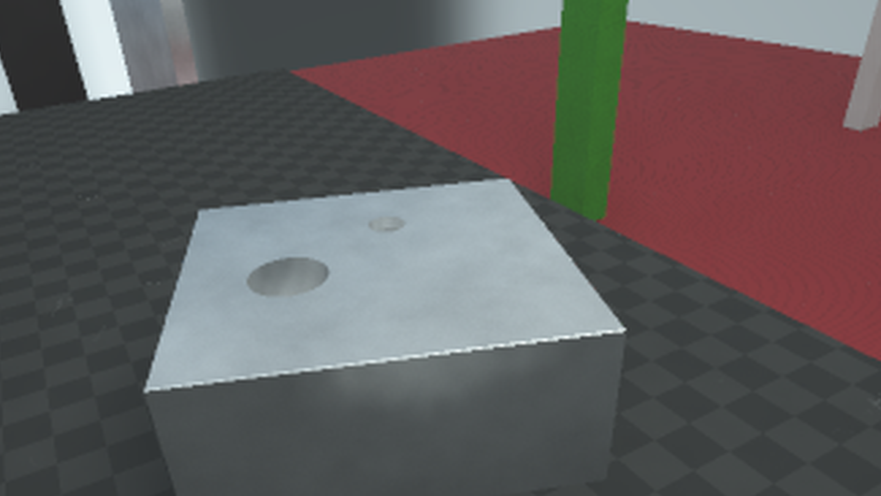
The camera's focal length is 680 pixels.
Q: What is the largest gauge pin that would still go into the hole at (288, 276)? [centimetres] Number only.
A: 3.5
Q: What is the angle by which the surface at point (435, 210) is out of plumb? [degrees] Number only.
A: 90
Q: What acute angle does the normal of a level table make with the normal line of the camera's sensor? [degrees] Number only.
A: 63
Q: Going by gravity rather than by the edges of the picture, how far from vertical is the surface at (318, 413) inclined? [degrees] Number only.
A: 0
